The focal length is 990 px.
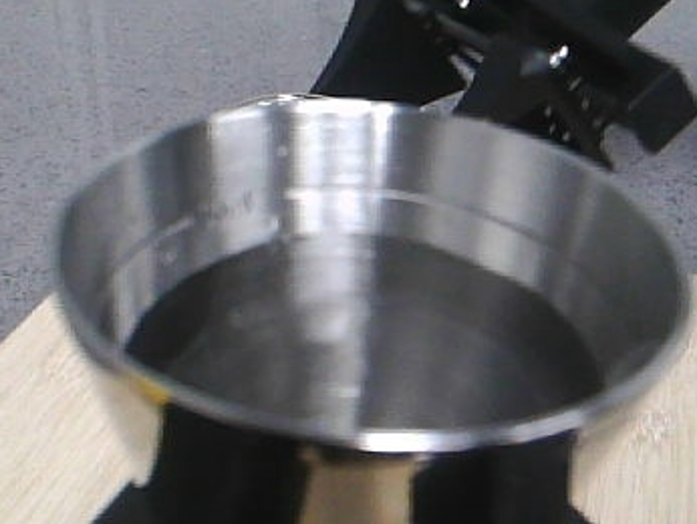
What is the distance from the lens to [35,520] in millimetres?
253

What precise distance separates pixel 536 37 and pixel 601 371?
0.232 meters

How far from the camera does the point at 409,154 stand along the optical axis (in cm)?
10.7

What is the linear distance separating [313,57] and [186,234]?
0.478 m

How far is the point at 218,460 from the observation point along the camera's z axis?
6.3 cm

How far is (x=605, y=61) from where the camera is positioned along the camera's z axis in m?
0.286

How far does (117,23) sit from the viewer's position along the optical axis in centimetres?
59.9

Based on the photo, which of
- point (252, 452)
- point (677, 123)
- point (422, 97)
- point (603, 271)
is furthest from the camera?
point (422, 97)

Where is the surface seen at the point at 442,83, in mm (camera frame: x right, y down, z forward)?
(36, -68, 375)

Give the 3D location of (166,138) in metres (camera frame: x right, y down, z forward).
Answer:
(-0.017, -0.012, 0.093)

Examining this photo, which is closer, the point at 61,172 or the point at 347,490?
the point at 347,490

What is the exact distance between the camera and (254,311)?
103mm

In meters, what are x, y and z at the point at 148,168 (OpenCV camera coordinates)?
(-0.019, -0.009, 0.091)

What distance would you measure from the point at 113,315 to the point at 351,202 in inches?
1.24

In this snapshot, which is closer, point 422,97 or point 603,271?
point 603,271

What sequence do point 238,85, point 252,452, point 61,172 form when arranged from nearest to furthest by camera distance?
point 252,452
point 61,172
point 238,85

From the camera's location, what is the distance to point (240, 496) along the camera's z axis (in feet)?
0.214

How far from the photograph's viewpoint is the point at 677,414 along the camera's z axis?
29.2 centimetres

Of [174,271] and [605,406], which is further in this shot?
[174,271]

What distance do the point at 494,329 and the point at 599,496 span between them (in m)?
0.175

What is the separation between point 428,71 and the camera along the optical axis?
370 mm

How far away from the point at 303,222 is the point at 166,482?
0.041 metres
